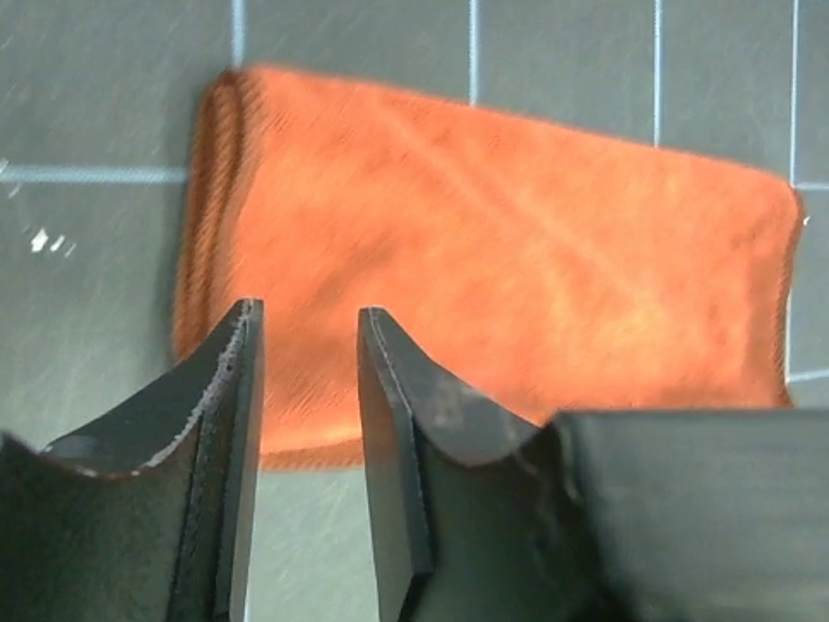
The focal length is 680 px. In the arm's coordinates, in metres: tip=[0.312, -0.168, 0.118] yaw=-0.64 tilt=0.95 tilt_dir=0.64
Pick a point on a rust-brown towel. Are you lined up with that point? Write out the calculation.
Rust-brown towel: at (576, 269)
Where the gripper would land if lowered vertically: (212, 297)
Offset right in the image ≈ 0.163 m
Offset up in the image ≈ 0.008 m
Image right, in the arm's axes = (cos(yaw), sin(yaw)) = (cos(-0.64), sin(-0.64)) = (0.802, -0.597)
Image up, in the arm's axes = (-sin(yaw), cos(yaw)) = (0.597, 0.802)
Move = offset right × image right + offset up × image up = 0.163 × (0.802, -0.597) + 0.008 × (0.597, 0.802) = (0.136, -0.091) m
Goal = tip + move = (0.312, -0.168) + (0.136, -0.091) = (0.448, -0.259) m
Distance to move = √(0.136² + (-0.091)²) = 0.164 m
Lined up (within 0.02 m)? 0.164 ≥ 0.02, so no
